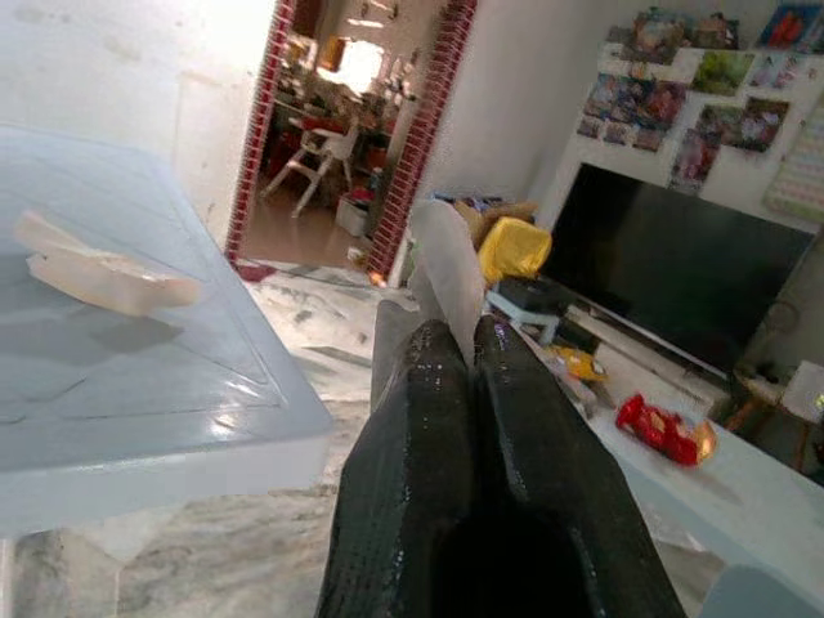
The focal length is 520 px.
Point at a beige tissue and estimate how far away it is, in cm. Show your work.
Pixel: (107, 280)
Edges: (88, 303), (110, 252)
Size in pixels = √((110 - 88)² + (303 - 252)²) = 56 px
Physical size ≈ 3.9 cm
Depth = focal length · physical size / size in pixels = 520 · 3.9 / 56 = 36.2 cm
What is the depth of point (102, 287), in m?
0.365
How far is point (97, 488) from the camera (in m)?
0.249
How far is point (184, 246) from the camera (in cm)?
55.1
